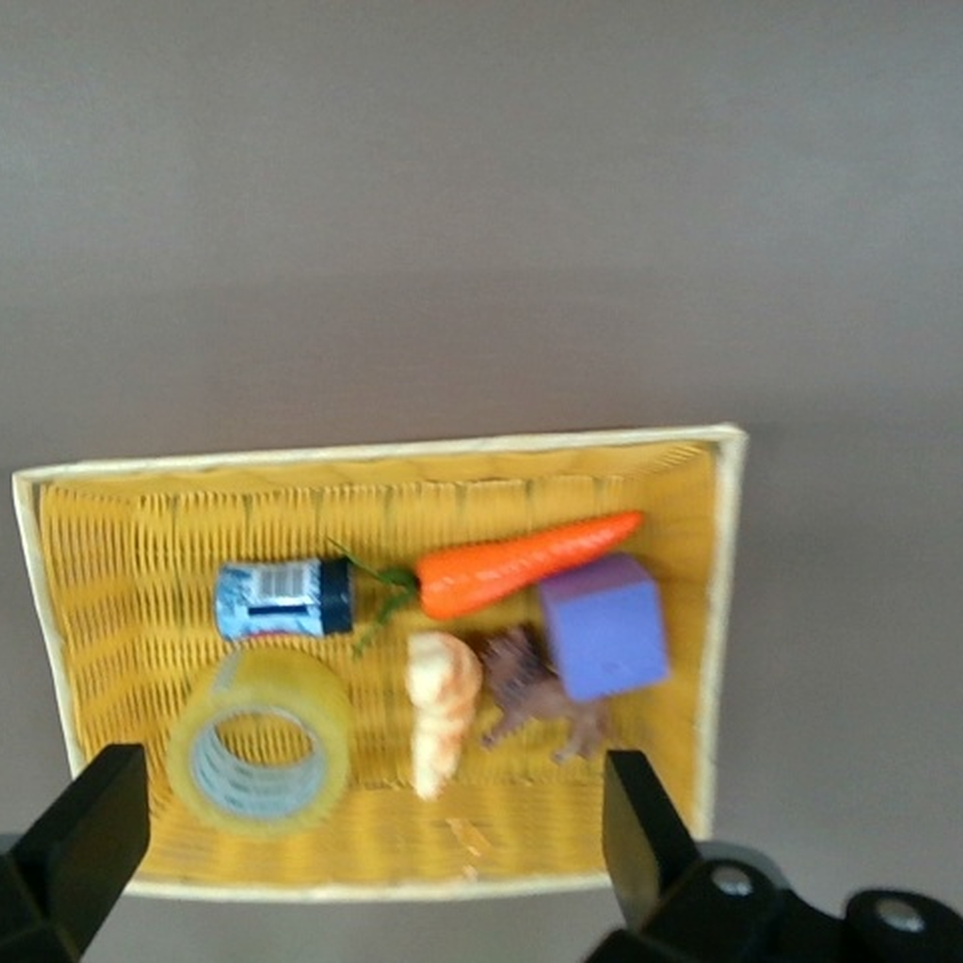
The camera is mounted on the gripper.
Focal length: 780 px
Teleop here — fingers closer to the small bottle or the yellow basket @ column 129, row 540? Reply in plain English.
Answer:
The small bottle.
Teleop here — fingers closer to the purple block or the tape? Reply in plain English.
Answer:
The purple block.
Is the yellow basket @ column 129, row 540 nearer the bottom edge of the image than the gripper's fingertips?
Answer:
No.
